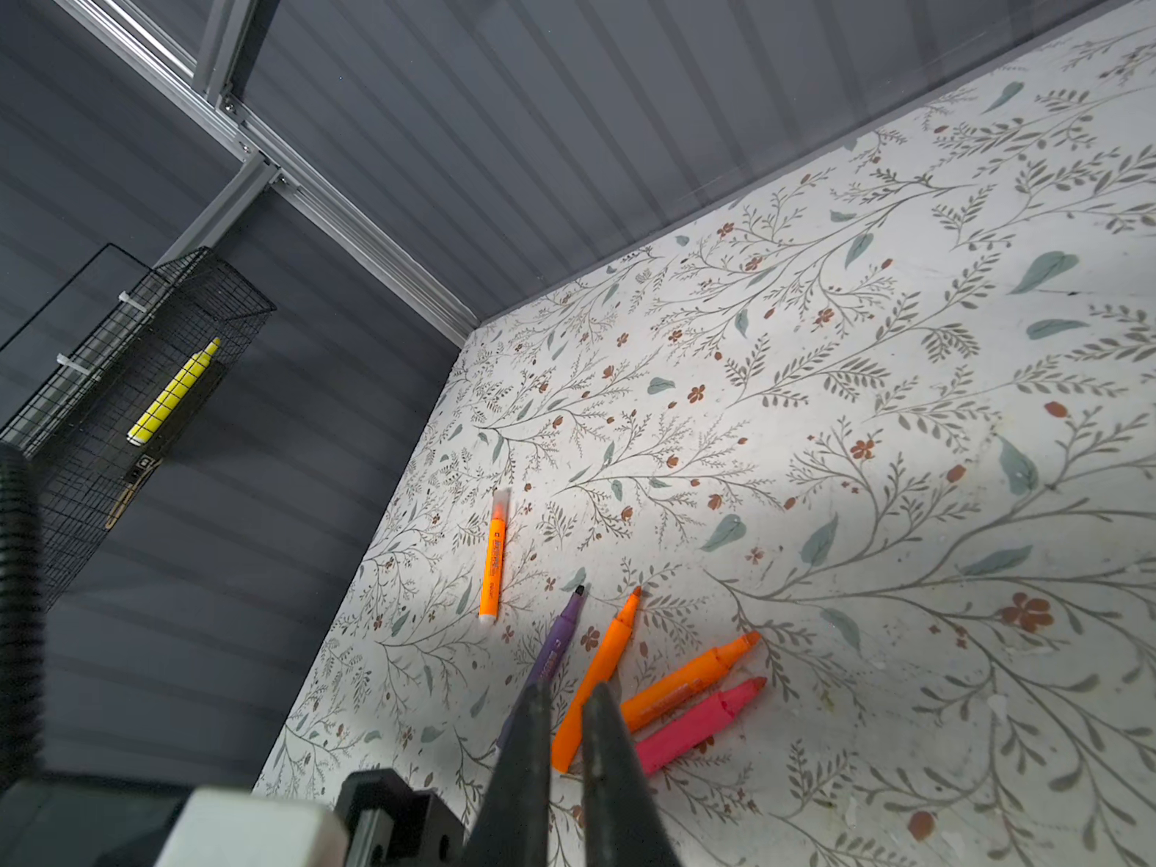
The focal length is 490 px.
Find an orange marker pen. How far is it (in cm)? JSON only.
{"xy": [490, 592], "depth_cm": 44.7}
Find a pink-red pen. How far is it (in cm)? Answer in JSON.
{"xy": [715, 710], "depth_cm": 26.3}
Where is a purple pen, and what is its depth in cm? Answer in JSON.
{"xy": [564, 628], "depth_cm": 37.0}
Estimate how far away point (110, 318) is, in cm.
56.9
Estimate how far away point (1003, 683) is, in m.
0.205
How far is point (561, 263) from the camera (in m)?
0.741
